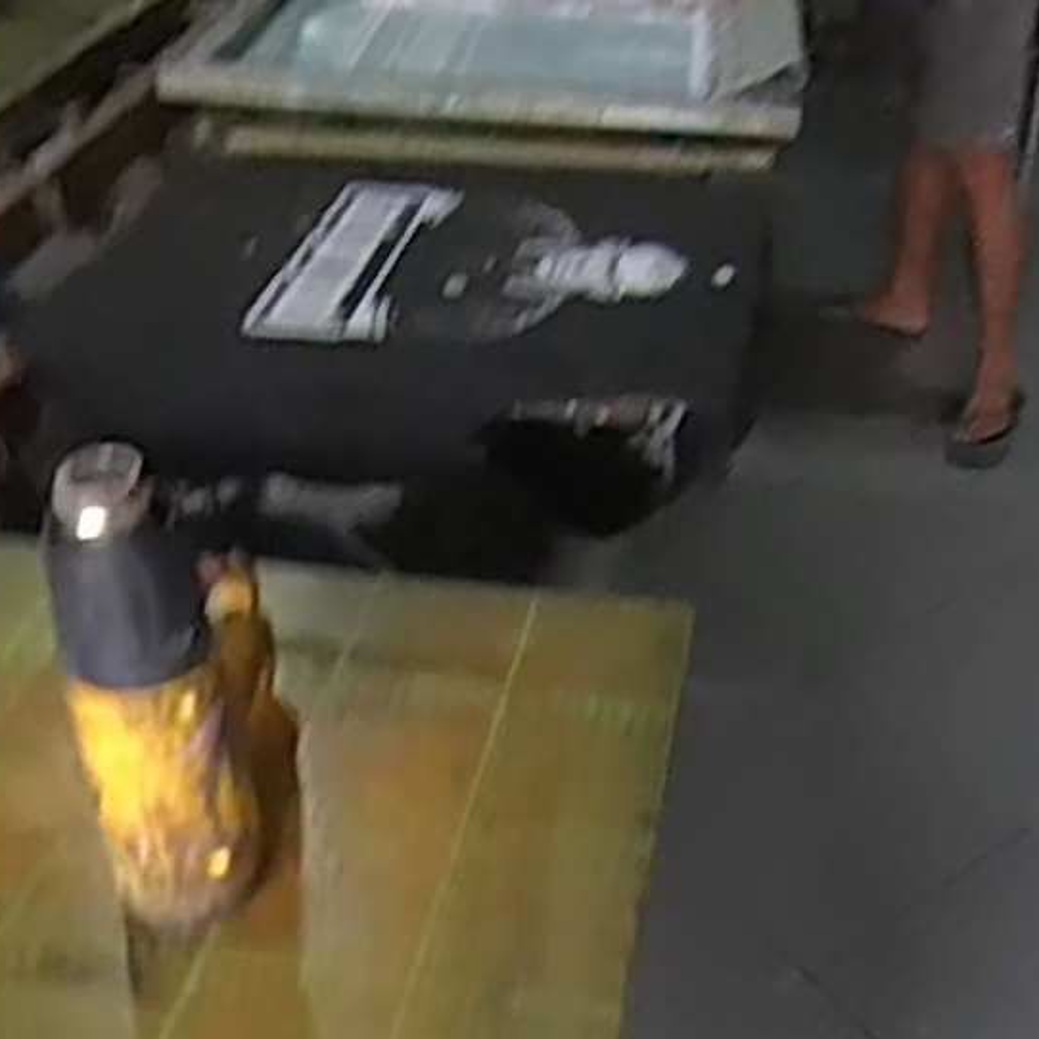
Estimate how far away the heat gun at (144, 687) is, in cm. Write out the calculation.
Edge pixels: (116, 439), (194, 931)
Physical size: about 24.8 cm
Size in the image = sqrt((194 - 116)^2 + (931 - 439)^2) = 498 px
Focal length: about 1460 px
Distance from the camera = focal length * physical size / size in the image = 1460 * 24.8 / 498 = 72.7 cm
